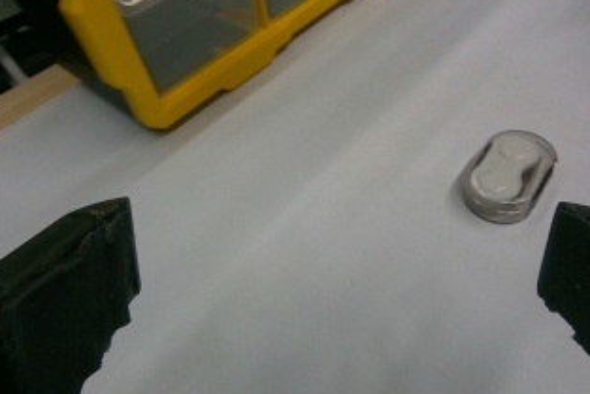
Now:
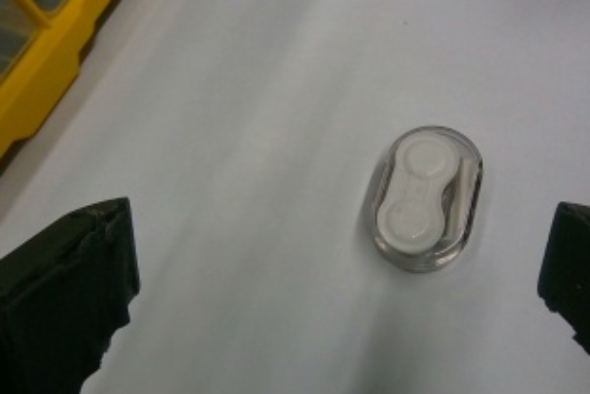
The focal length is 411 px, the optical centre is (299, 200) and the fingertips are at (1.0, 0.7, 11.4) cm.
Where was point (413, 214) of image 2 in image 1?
[498, 177]
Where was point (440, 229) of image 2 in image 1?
[516, 189]
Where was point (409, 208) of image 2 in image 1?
[497, 173]
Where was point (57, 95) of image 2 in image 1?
[254, 70]
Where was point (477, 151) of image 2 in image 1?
[555, 152]
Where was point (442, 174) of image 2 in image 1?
[524, 160]
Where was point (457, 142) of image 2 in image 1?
[540, 146]
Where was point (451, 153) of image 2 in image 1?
[534, 150]
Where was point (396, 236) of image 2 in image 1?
[483, 187]
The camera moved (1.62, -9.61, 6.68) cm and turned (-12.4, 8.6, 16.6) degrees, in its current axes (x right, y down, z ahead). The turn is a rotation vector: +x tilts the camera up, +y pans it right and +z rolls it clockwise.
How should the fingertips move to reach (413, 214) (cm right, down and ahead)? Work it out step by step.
In image 1: (498, 177)
Lens distortion: small
Corrected for the turn = (498, 177) rotated by (12.4, -8.6, -16.6) degrees = (408, 43)
Parallax in y = 43 - 214 = -171 px
Pixels from centre = 43 - 200 = -157 px
Depth = (focal length * move down - pixels from centre * move ahead) / parallax = (411 * (-9.61) - (-157) * 6.68) / (-171) = (-3949.71 - (-1048.76)) / (-171) = -2900.95 / (-171) = 17.0 cm
Right of the camera = (x - centre x) * depth / focal length = (413 - 299) * 17.0 / 411 = 4.7 cm
Down from the camera = (y - centre y) * depth / focal length = (214 - 200) * 17.0 / 411 = 0.6 cm
Offset = (right, down, depth) - fingertips = (4.7, 0.6, 17.0) - (1.0, 0.7, 11.4) = (3.7, -0.1, 5.6) cm
Between the fingers? no
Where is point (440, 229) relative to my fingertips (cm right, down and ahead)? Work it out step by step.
In image 1: (516, 189)
Lens distortion: small
Corrected for the turn = (516, 189) rotated by (12.4, -8.6, -16.6) degrees = (426, 50)
Parallax in y = 50 - 229 = -179 px
Pixels from centre = 50 - 200 = -150 px
Depth = (focal length * move down - pixels from centre * move ahead) / parallax = (411 * (-9.61) - (-150) * 6.68) / (-179) = (-3949.71 - (-1002)) / (-179) = -2947.71 / (-179) = 16.5 cm
Right of the camera = (x - centre x) * depth / focal length = (440 - 299) * 16.5 / 411 = 5.7 cm
Down from the camera = (y - centre y) * depth / focal length = (229 - 200) * 16.5 / 411 = 1.2 cm
Offset = (right, down, depth) - fingertips = (5.7, 1.2, 16.5) - (1.0, 0.7, 11.4) = (4.7, 0.5, 5.1) cm
Between the fingers? no
